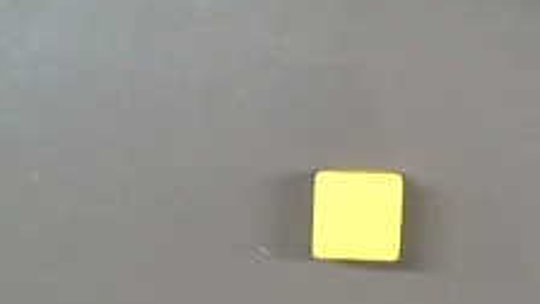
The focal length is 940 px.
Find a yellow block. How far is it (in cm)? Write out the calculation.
Location: (360, 203)
Endpoints: (315, 213), (402, 218)
Size in pixels = sqrt((402 - 315)^2 + (218 - 213)^2) = 87 px
Real size: about 4.9 cm
Distance = focal length * real size / size in pixels = 940 * 4.9 / 87 = 52.9 cm
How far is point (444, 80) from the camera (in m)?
0.565
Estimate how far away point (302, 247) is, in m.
0.583
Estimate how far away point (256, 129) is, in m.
0.573
